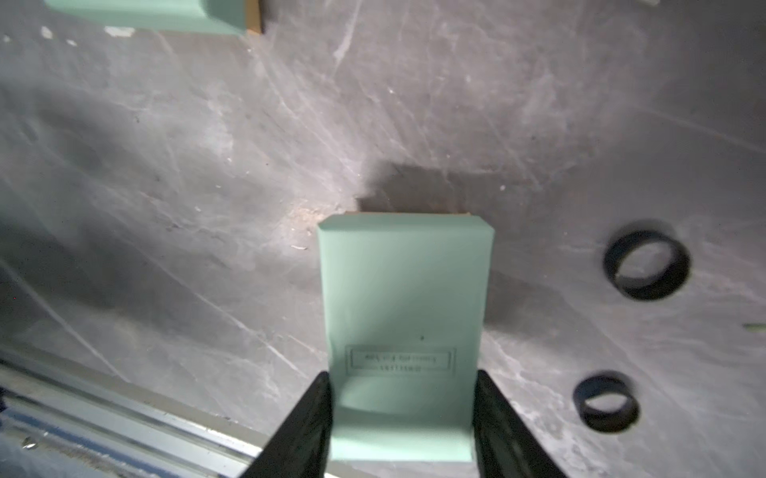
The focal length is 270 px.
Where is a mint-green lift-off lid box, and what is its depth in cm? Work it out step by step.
Position in the image: (405, 266)
Opposite edges: (327, 336), (480, 337)
Apparent size = sqrt((480 - 327)^2 + (337 - 336)^2) = 153 px
Physical size ≈ 4.9 cm
Distance = focal length * physical size / apparent size = 270 * 4.9 / 153 = 8.6 cm
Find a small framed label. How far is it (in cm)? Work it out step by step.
Position in the image: (368, 359)
Opposite edges: (345, 360), (454, 361)
Apparent size = sqrt((454 - 345)^2 + (361 - 360)^2) = 109 px
Physical size ≈ 3.5 cm
Distance = focal length * physical size / apparent size = 270 * 3.5 / 109 = 8.7 cm
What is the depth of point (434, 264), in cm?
8.2
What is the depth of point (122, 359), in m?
0.168
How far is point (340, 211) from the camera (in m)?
0.110
